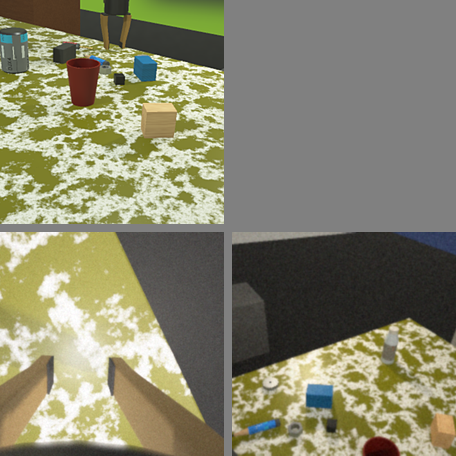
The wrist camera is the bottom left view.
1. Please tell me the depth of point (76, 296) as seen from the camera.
139 millimeters
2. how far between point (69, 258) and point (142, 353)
102 millimeters
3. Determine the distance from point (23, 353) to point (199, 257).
1152 millimeters
